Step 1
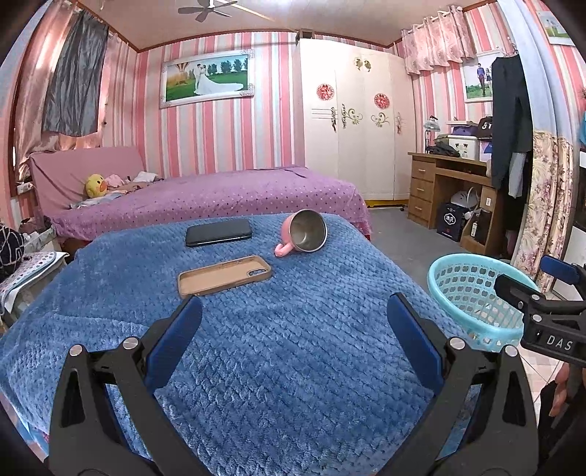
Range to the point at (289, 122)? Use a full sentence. From where the picture was taken, the point at (289, 122) is about 2.84 metres away.
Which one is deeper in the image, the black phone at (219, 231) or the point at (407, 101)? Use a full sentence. Between the point at (407, 101) and the black phone at (219, 231), the greater distance from the camera belongs to the point at (407, 101).
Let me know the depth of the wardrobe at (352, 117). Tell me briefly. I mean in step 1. The depth at the wardrobe at (352, 117) is 2.37 metres.
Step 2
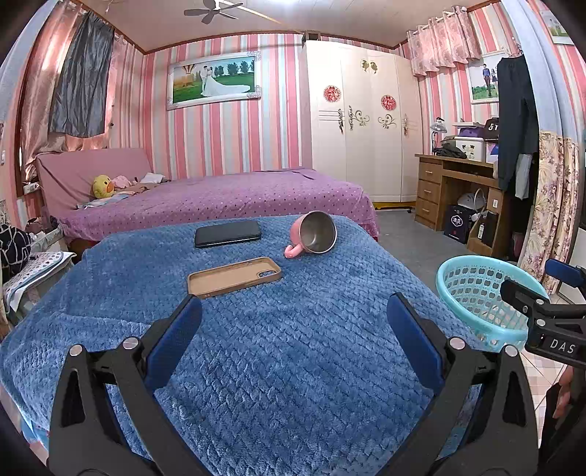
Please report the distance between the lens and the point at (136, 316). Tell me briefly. The depth of the point at (136, 316) is 0.25 metres.
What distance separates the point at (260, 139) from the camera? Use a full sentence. The camera sees the point at (260, 139) at a depth of 2.85 metres.
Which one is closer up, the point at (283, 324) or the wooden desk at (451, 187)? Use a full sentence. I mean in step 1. Weighing the point at (283, 324) against the wooden desk at (451, 187) for camera distance, the nearer is the point at (283, 324).
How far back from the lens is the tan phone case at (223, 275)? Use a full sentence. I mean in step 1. The depth at the tan phone case at (223, 275) is 0.35 metres.
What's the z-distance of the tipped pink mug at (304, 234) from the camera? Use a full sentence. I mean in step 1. The tipped pink mug at (304, 234) sits 0.46 metres from the camera.
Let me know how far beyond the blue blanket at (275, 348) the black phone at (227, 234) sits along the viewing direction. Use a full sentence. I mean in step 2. Taking the blue blanket at (275, 348) as the reference, the black phone at (227, 234) is farther away by 0.28 metres.
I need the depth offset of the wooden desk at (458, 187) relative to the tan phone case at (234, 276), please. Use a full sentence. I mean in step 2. Subtracting the depth of the tan phone case at (234, 276) from that of the wooden desk at (458, 187) gives 1.39 metres.
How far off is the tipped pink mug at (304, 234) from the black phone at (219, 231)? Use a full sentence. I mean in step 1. The vector from the black phone at (219, 231) to the tipped pink mug at (304, 234) has a length of 0.19 metres.
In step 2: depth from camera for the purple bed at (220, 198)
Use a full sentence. Along the camera's viewing axis, the purple bed at (220, 198) is 1.15 metres out.
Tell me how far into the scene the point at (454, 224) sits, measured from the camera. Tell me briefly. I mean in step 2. The depth of the point at (454, 224) is 1.70 metres.
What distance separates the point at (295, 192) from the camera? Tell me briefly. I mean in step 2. The point at (295, 192) is at a depth of 1.17 metres.
